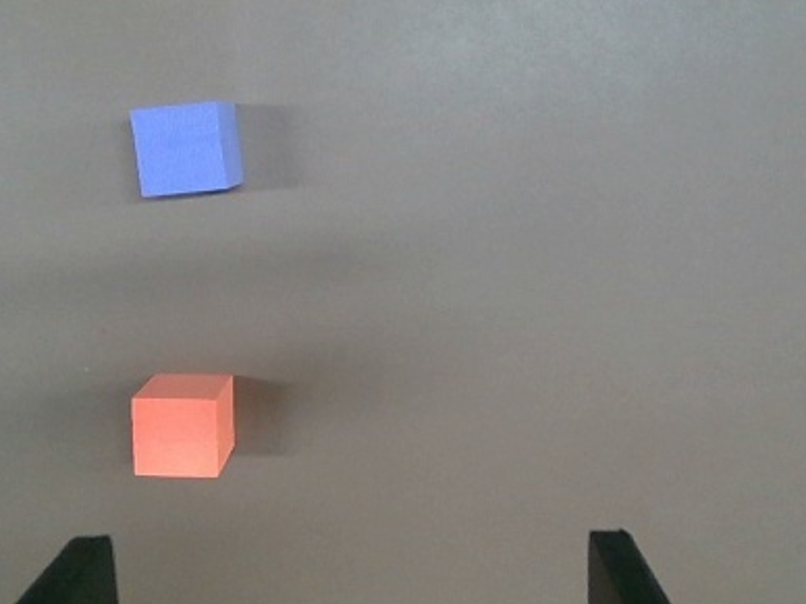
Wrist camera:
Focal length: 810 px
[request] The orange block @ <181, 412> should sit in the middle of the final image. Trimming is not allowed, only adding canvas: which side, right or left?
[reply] left
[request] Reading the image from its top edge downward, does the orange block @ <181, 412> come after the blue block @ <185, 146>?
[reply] yes
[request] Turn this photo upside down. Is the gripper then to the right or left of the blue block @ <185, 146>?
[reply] left
